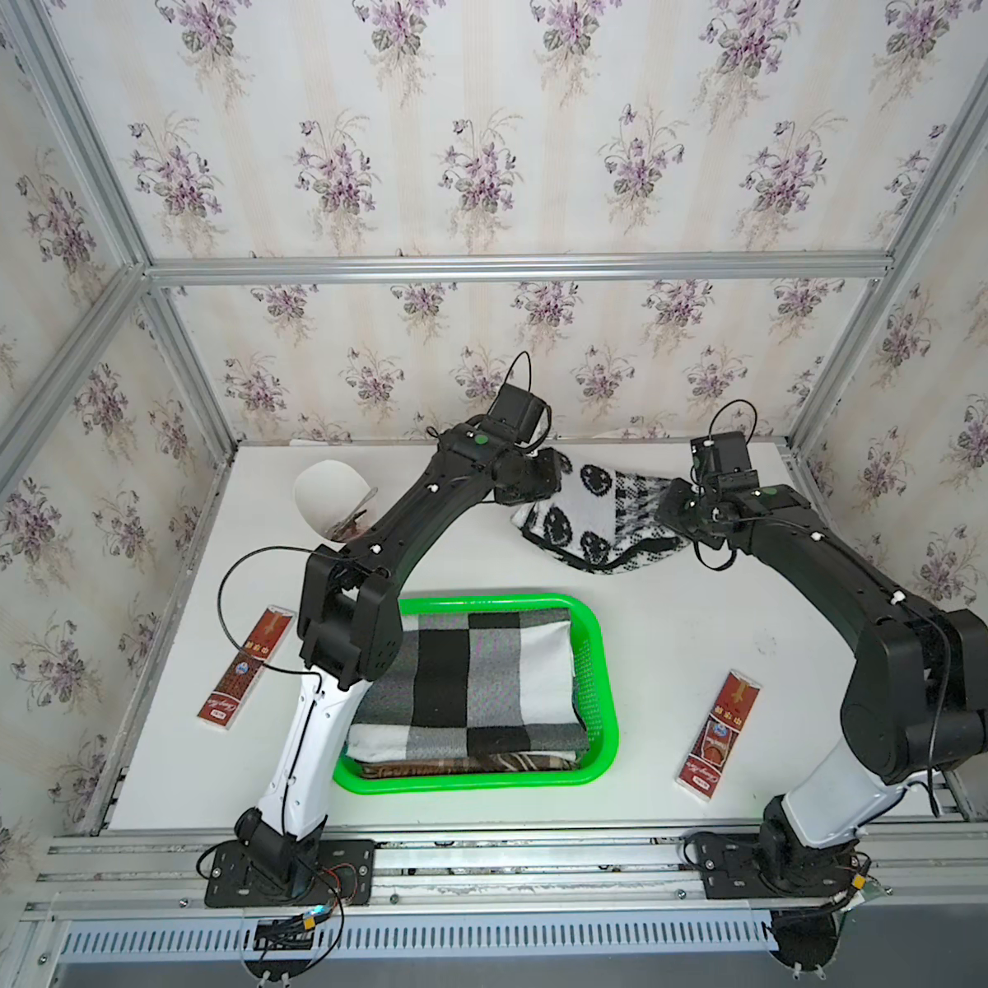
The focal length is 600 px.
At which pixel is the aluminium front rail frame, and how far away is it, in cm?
(942, 891), 74.3 cm
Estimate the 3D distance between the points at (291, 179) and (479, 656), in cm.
75.0
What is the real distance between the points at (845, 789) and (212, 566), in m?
0.972
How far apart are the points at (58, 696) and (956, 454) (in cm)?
129.7
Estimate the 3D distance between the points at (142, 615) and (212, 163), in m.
0.702
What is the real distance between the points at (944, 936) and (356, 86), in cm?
128.9
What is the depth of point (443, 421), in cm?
124.1
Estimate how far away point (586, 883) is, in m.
0.742
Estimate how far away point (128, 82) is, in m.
0.786
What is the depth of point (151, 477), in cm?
103.9
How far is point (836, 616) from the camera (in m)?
0.539
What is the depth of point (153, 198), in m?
0.890
